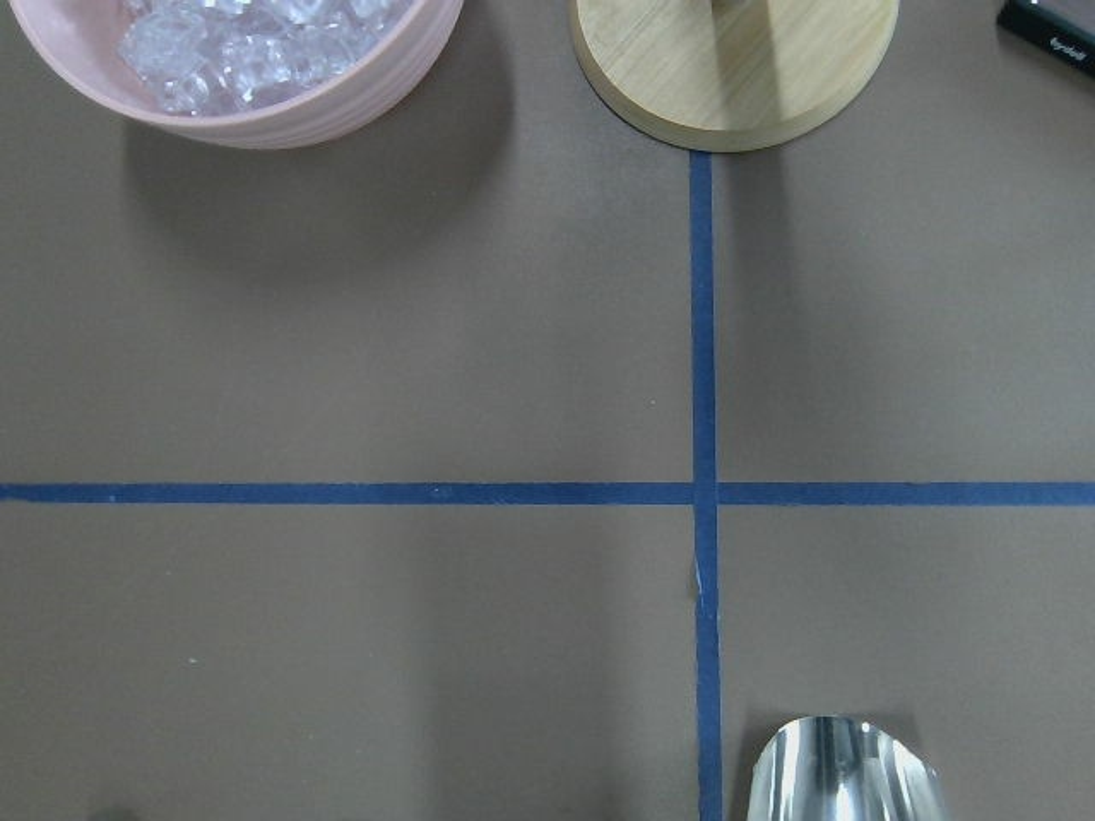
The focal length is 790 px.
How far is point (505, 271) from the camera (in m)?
0.38
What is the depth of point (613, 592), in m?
0.36
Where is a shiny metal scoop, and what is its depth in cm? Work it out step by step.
Position in the image: (830, 768)
Endpoints: (755, 768), (931, 768)
Size in pixels = 931 − 755 = 176 px
True size ≈ 7.2 cm
Distance from the camera = focal length × true size ÷ size in pixels = 790 × 7.2 ÷ 176 = 32.3 cm
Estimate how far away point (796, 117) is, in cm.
35.7
